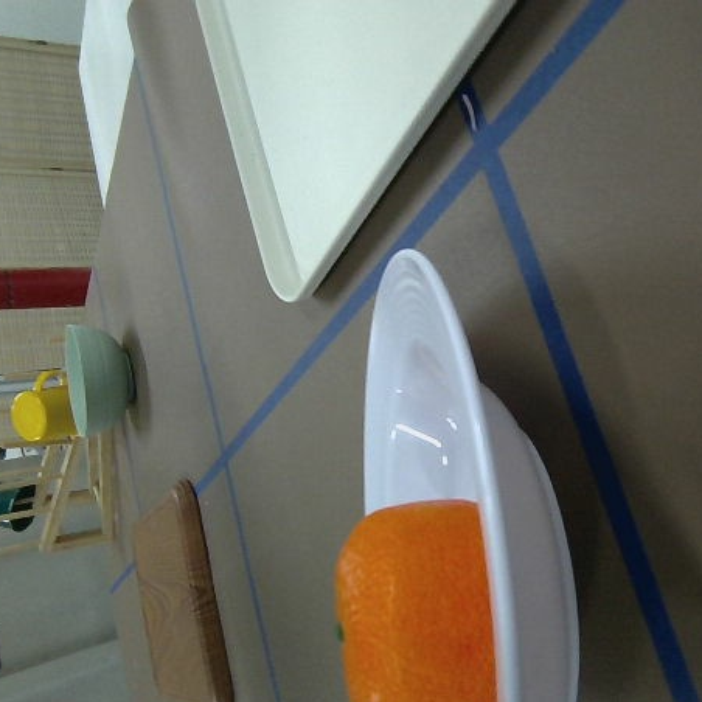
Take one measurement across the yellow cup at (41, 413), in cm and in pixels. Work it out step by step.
Real size ≈ 7.8 cm
Edge pixels: (35, 382), (46, 440)
Size in pixels = sqrt((46 - 35)^2 + (440 - 382)^2) = 59 px
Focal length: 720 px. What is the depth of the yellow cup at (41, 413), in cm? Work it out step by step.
Distance from the camera = focal length * real size / size in pixels = 720 * 7.8 / 59 = 95.2 cm
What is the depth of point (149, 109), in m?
0.641
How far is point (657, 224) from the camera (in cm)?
20.2
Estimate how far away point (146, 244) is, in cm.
71.6
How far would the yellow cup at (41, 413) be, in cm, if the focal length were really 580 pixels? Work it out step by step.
Distance from the camera = focal length * real size / size in pixels = 580 * 7.8 / 59 = 76.7 cm
